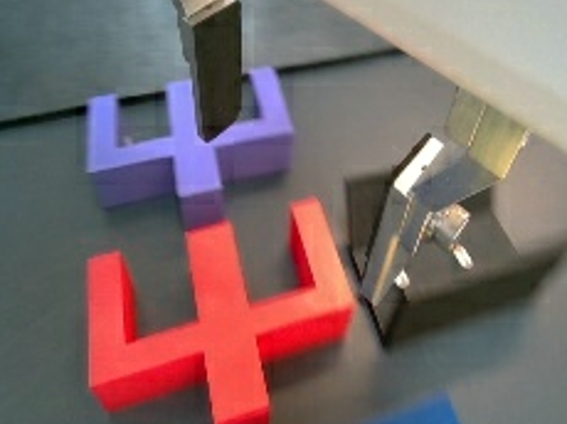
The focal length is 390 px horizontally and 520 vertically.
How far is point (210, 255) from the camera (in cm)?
24.8
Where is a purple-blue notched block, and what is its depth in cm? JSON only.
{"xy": [181, 163], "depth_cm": 28.3}
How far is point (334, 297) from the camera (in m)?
0.236
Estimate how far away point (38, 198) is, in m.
0.307
